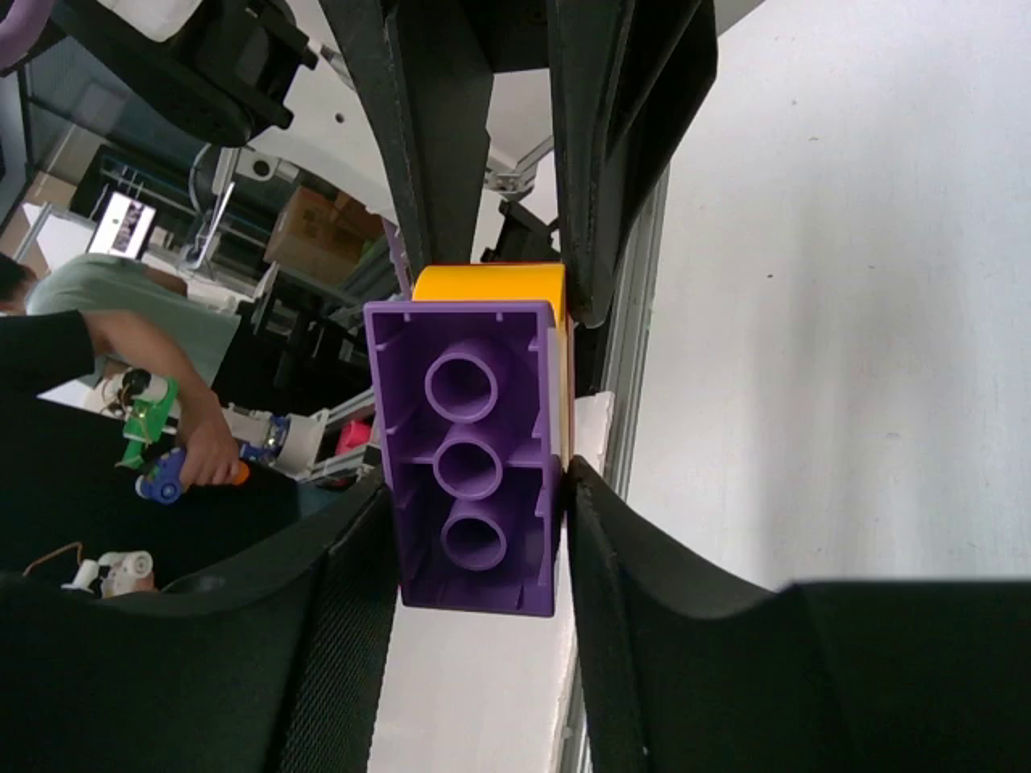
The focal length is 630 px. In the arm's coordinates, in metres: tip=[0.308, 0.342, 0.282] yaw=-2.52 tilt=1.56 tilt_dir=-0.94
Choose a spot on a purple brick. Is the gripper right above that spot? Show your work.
Purple brick: pixel (471, 459)
Where the gripper would land: (968, 663)
Offset right in the image ≈ 0.017 m, ignoring height (the point only appears left of the landing spot because of the viewpoint)
Offset up in the image ≈ -0.012 m, ignoring height (the point only appears above the landing spot because of the viewpoint)
Image right, in the arm's axes = (cos(yaw), sin(yaw)) = (cos(-2.52), sin(-2.52)) = (-0.813, -0.582)
Image up, in the arm's axes = (-sin(yaw), cos(yaw)) = (0.582, -0.813)
Move = offset right × image right + offset up × image up = 0.017 × (-0.813, -0.582) + (-0.012) × (0.582, -0.813) = (-0.021, 0.000) m
Goal = tip + move = (0.308, 0.342) + (-0.021, 0.000) = (0.287, 0.342) m
Length of the move = √((-0.021)² + 0.000²) = 0.021 m
Lined up (within 0.02 m)? 0.021 ≥ 0.02, so no
